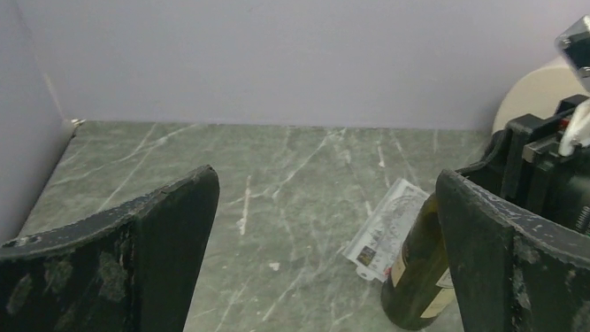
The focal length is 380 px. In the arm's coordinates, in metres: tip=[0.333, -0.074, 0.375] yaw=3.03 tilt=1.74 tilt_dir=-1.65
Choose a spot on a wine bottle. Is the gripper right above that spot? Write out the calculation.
Wine bottle: pixel (418, 289)
Going straight down, the gripper lands: below the picture
Offset right in the picture: about 0.118 m
Offset up in the picture: about 0.080 m
Picture right, in the arm's axes = (cos(yaw), sin(yaw)) = (cos(3.03), sin(3.03)) = (-0.994, 0.111)
Picture up, in the arm's axes = (-sin(yaw), cos(yaw)) = (-0.111, -0.994)
Move = offset right * picture right + offset up * picture up = 0.118 * (-0.994, 0.111) + 0.080 * (-0.111, -0.994) = (-0.126, -0.066) m
New position = tip + move = (0.333, -0.074) + (-0.126, -0.066) = (0.207, -0.140) m
Distance to move = sqrt((-0.126)^2 + (-0.066)^2) = 0.142 m
Lined up (within 0.02 m)? 0.142 >= 0.02, so no
